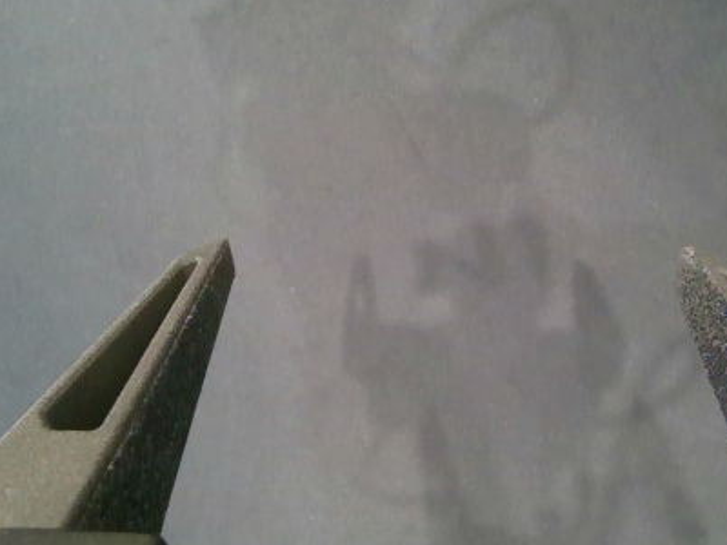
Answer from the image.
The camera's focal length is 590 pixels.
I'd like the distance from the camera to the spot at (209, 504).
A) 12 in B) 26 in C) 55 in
A)
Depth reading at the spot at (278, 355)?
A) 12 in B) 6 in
A)
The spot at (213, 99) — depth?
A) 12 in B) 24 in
A)
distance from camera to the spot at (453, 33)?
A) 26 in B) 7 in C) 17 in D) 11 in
D)
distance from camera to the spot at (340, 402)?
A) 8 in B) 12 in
B)
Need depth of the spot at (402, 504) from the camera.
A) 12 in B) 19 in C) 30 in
A)
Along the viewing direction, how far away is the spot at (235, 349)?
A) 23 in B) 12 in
B)
